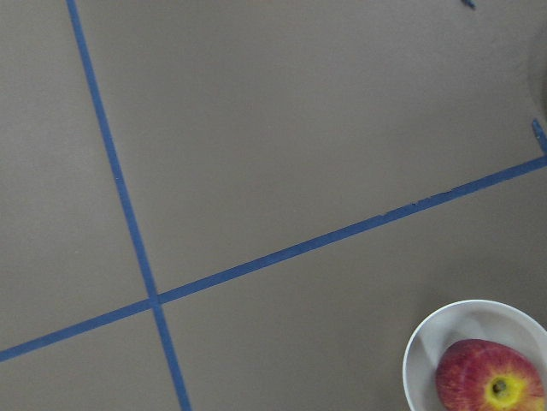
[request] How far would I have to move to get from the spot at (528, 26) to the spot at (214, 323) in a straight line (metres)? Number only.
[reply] 0.429
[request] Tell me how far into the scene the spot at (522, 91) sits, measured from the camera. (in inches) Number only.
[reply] 15.2
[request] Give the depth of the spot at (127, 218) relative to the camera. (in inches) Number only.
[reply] 15.6
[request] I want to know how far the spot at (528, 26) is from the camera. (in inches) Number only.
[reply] 15.7
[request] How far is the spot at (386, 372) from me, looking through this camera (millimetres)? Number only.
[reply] 344
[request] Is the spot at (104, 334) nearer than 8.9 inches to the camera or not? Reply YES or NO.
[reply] NO
